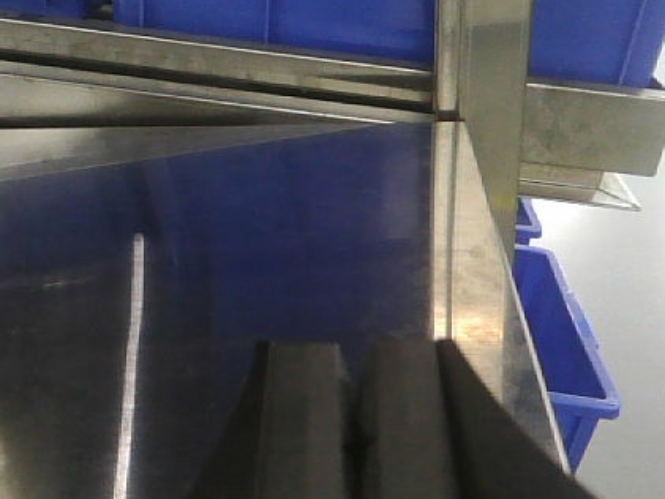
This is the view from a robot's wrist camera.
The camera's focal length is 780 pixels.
* **the point at (370,92) observed depth:** 58.8 cm
* **relative depth the point at (362,5) wrt the point at (93,441):** 27.3 cm
* **camera proximity the point at (414,371) vs the point at (330,87):** The point at (414,371)
